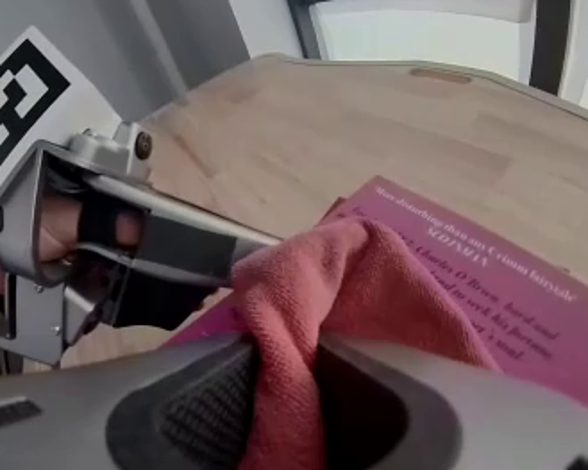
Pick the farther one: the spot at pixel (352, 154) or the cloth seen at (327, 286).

the spot at pixel (352, 154)

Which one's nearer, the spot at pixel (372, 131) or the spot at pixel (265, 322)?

the spot at pixel (265, 322)

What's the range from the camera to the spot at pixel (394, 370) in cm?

about 7.4 cm

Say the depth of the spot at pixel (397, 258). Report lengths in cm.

about 11.3 cm

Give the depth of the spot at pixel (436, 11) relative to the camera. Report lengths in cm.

about 57.1 cm

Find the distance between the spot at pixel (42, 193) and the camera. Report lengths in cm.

about 8.3 cm

